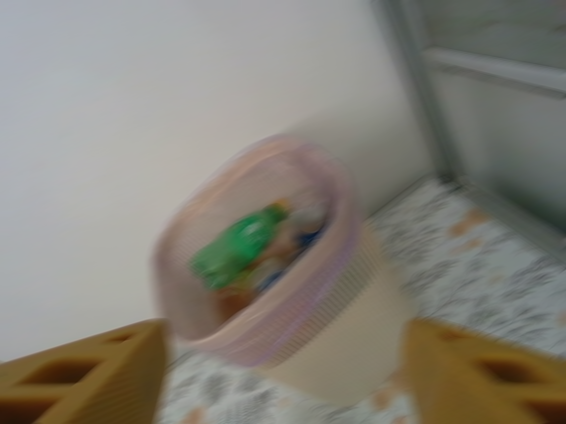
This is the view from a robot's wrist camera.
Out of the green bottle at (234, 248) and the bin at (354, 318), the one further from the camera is the green bottle.
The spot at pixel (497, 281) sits 0.49m from the camera.
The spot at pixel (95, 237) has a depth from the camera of 0.58m.
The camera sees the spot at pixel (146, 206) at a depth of 0.58m.
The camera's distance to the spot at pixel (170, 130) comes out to 0.53m.
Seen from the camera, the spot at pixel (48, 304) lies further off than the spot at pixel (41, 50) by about 0.18m.
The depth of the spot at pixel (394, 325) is 0.43m.
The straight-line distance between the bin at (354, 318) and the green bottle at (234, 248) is 0.18m.
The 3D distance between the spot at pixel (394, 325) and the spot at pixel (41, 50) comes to 0.57m.
